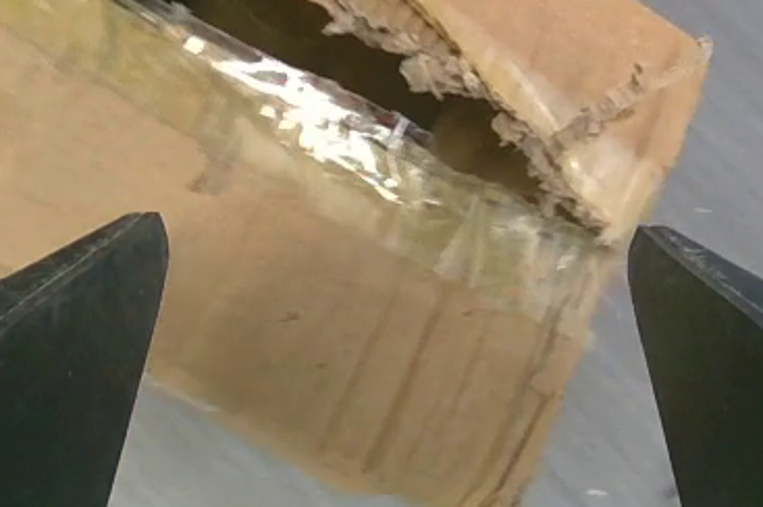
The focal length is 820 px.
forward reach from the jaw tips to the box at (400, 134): 0.051m
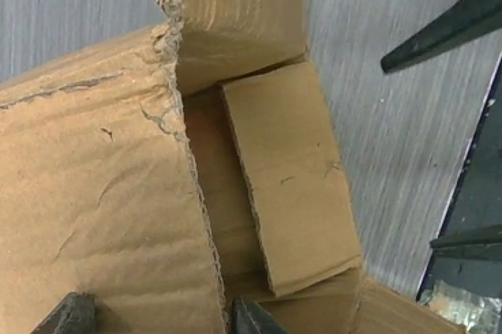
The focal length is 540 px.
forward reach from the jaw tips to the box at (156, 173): 0.013m
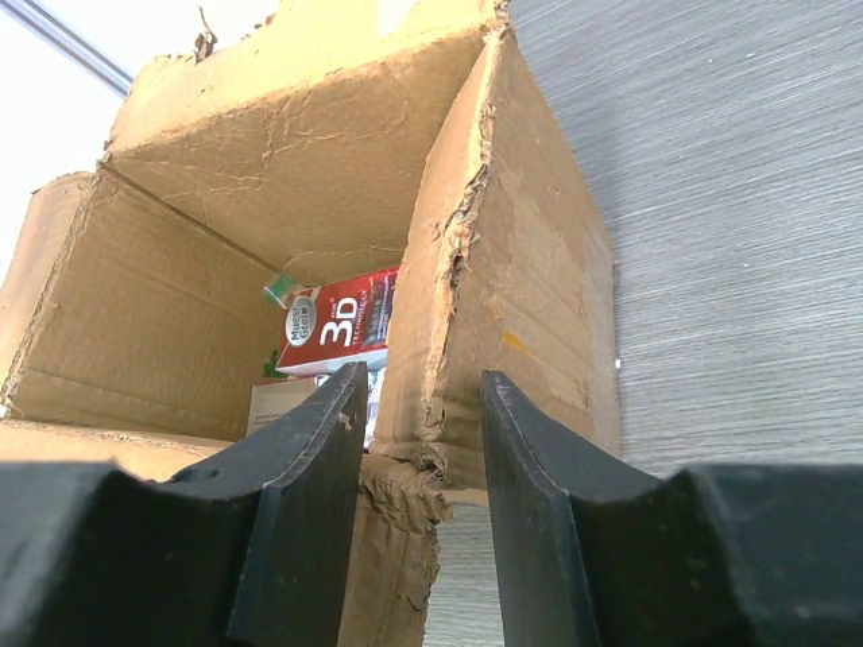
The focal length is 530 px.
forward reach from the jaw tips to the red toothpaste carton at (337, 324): 0.130m
